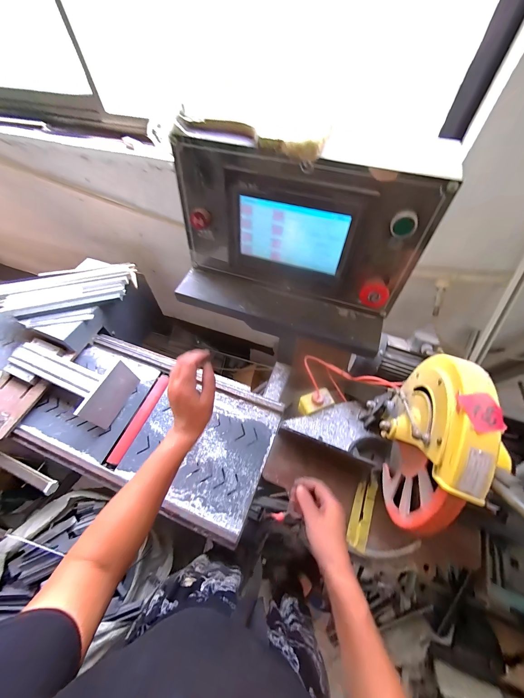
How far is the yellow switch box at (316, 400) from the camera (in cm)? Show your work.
Opposite edges: (297, 408), (331, 394)
Actual size ≈ 11.7 cm
Apparent size = √((331 − 297)² + (408 − 394)²) = 37 px
Focal length ≈ 260 px
Distance from the camera = focal length × actual size / apparent size = 260 × 11.7 / 37 = 82.2 cm
